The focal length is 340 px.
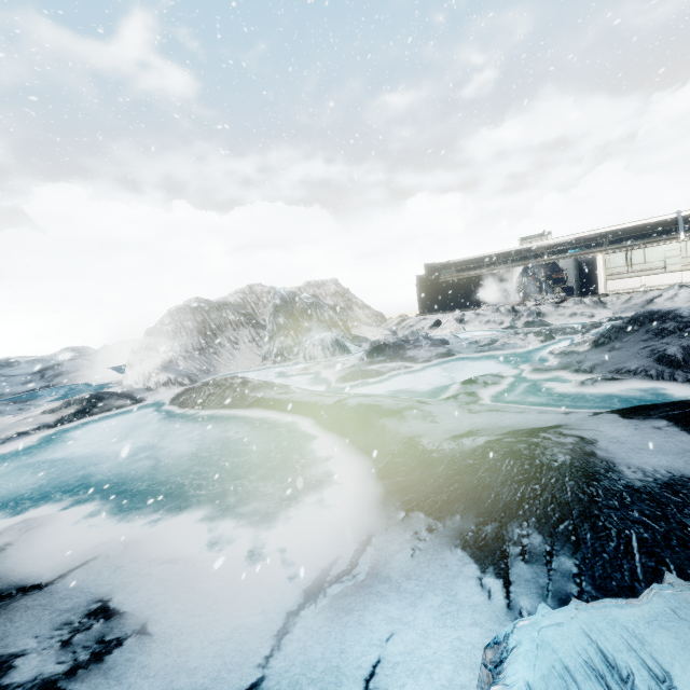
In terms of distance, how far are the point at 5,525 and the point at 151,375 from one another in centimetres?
1307

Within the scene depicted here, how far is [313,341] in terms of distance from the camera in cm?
2166

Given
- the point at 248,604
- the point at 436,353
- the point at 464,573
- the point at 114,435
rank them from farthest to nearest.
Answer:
the point at 436,353 → the point at 114,435 → the point at 248,604 → the point at 464,573

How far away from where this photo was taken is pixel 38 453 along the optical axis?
36.9ft

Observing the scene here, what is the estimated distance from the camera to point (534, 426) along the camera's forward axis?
6.33 metres

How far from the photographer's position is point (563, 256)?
984 inches

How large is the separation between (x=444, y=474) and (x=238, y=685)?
3439mm

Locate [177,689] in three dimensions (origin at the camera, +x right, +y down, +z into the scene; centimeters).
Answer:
(-145, 298, 299)

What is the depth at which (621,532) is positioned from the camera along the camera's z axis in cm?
349

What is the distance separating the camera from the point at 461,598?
3.35 meters

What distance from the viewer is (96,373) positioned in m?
30.0

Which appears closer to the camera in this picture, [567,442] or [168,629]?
[168,629]

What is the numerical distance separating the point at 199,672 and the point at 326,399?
7833 mm

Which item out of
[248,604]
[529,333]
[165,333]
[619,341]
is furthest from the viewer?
[165,333]

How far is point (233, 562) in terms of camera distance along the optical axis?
4637 millimetres

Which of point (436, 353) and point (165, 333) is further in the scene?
point (165, 333)

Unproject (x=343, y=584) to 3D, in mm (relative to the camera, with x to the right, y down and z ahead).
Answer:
(-18, 2675, 3848)

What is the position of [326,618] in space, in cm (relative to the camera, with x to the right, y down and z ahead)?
(-19, 275, 347)

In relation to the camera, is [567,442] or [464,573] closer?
[464,573]

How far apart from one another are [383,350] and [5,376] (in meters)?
39.4

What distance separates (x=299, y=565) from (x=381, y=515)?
1286 mm

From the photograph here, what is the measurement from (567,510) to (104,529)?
7081mm

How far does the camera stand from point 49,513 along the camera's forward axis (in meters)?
6.71
